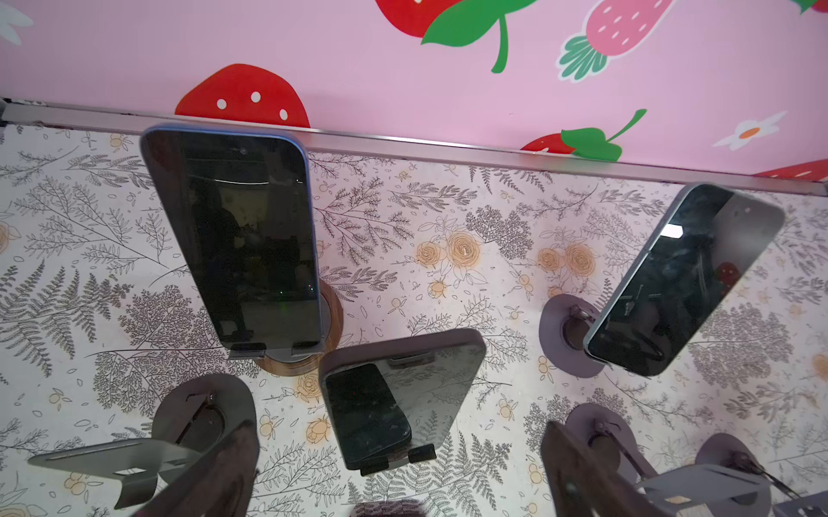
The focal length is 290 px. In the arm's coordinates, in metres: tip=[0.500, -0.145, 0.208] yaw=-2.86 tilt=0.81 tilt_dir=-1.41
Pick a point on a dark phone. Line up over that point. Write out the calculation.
Dark phone: at (372, 428)
Where the gripper would land: (386, 417)
Error right in the image ~ -0.007 m
Error up in the image ~ -0.005 m
Image right, in the arm's axes = (cos(yaw), sin(yaw)) = (cos(-2.86), sin(-2.86)) = (-0.961, -0.278)
Image up, in the arm's axes = (-sin(yaw), cos(yaw)) = (0.278, -0.961)
Move = error right * image right + error up * image up = -0.007 * (-0.961, -0.278) + (-0.005) * (0.278, -0.961) = (0.005, 0.007) m
Goal = tip + move = (0.500, -0.145) + (0.005, 0.007) = (0.505, -0.138) m
Distance to move = sqrt(0.005**2 + 0.007**2) = 0.009 m
Lined up before the move (within 0.02 m)? 0.009 < 0.02, so yes
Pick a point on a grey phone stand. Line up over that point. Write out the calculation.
Grey phone stand: at (205, 408)
Where the gripper would land: (386, 417)
Error right in the image ~ -0.146 m
Error up in the image ~ -0.002 m
Image right, in the arm's axes = (cos(yaw), sin(yaw)) = (cos(-2.86), sin(-2.86)) = (-0.961, -0.278)
Image up, in the arm's axes = (-sin(yaw), cos(yaw)) = (0.278, -0.961)
Move = error right * image right + error up * image up = -0.146 * (-0.961, -0.278) + (-0.002) * (0.278, -0.961) = (0.140, 0.043) m
Goal = tip + move = (0.500, -0.145) + (0.140, 0.043) = (0.640, -0.102) m
Distance to move = sqrt(0.140**2 + 0.043**2) = 0.146 m
Lined up before the move (within 0.02 m)? 0.146 >= 0.02, so no
